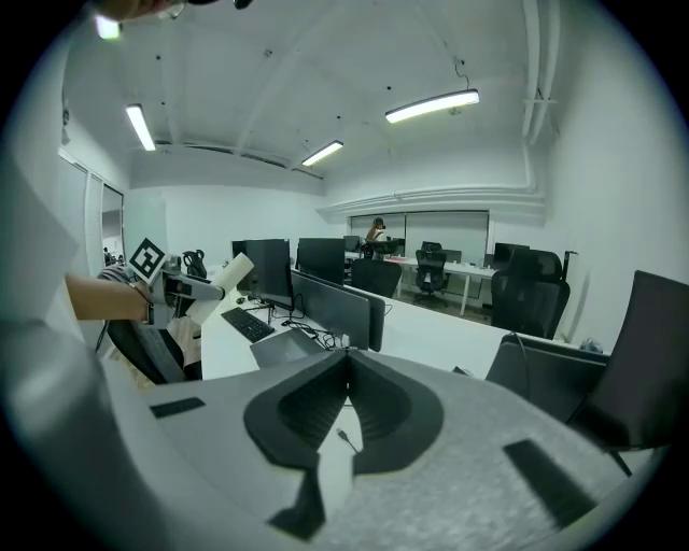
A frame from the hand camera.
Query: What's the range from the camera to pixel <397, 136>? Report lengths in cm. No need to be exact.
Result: About 271 centimetres
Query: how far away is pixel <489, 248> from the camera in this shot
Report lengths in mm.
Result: About 2429 millimetres
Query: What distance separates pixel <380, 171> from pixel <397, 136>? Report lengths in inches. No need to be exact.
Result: About 39 inches
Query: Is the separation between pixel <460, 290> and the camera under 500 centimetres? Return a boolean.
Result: True
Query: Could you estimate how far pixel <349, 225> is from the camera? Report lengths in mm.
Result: About 5023 millimetres
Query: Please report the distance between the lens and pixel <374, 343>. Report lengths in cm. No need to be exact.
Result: About 61 centimetres
